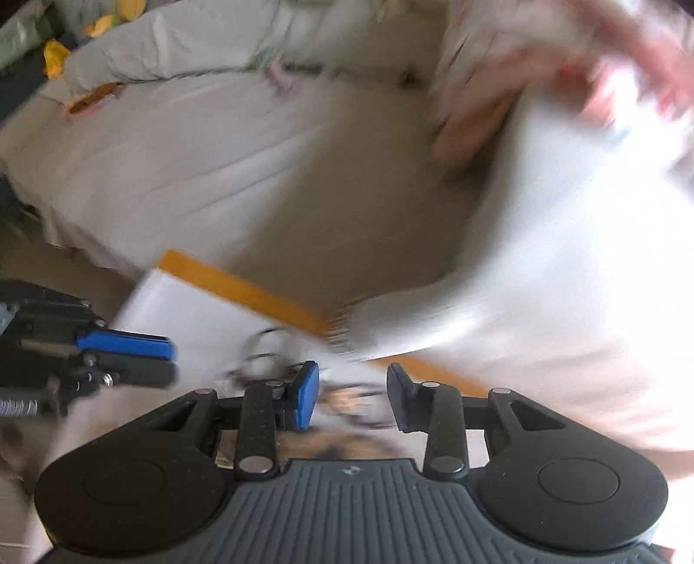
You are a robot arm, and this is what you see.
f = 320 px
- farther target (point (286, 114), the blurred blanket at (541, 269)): Point (286, 114).
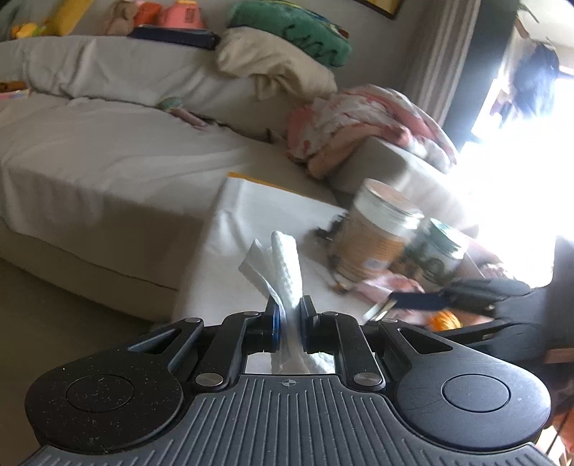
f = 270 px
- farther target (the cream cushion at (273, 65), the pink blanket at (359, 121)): The cream cushion.
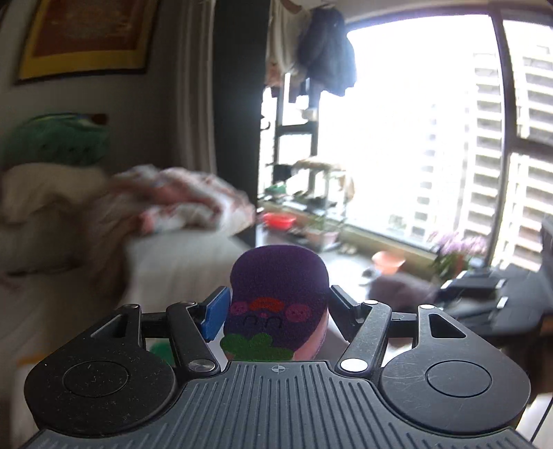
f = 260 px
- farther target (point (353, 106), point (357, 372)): Point (353, 106).
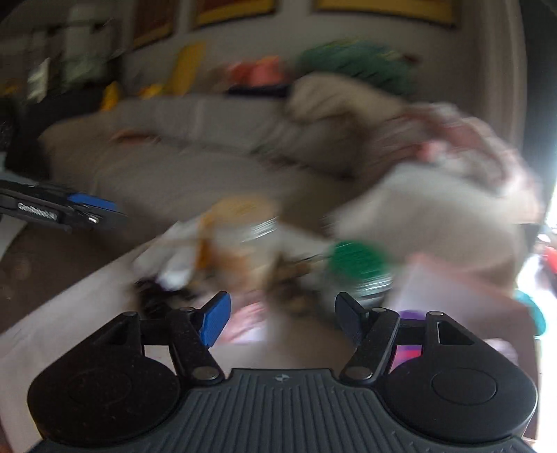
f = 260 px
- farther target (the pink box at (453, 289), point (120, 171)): Point (120, 171).
